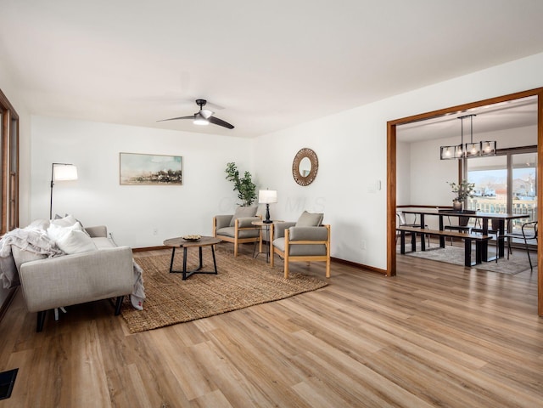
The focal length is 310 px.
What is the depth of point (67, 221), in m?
3.938
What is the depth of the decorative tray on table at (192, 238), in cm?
427.7
